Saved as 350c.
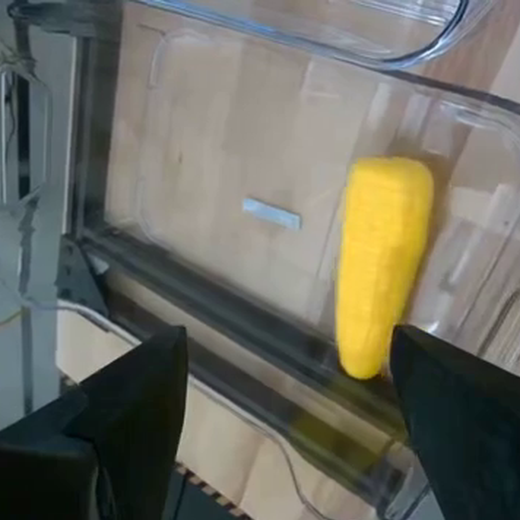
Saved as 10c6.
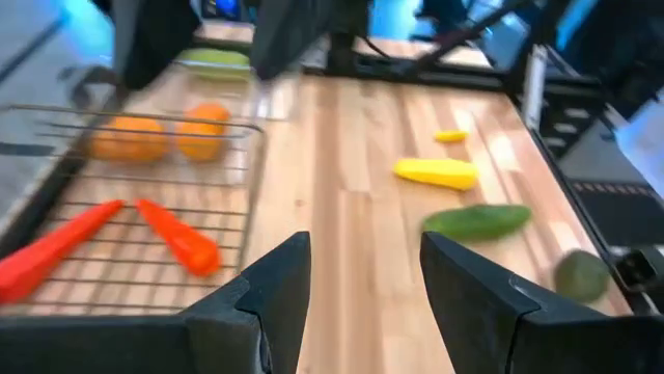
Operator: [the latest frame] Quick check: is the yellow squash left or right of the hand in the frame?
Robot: right
